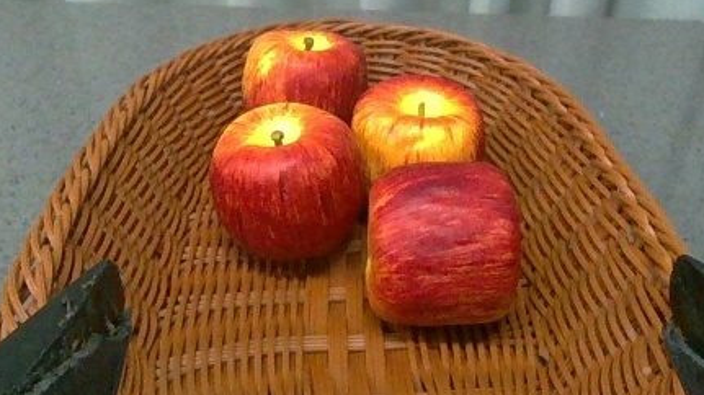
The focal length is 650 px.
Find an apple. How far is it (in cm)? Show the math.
Position in the image: (445, 235)
Edges: (442, 164), (442, 323)
Apparent size = 323 - 164 = 159 px
Actual size ≈ 6.3 cm
Depth = focal length · actual size / apparent size = 650 · 6.3 / 159 = 25.8 cm
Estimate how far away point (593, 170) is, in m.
0.29
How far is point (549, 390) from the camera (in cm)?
24.6
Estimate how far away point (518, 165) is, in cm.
34.6
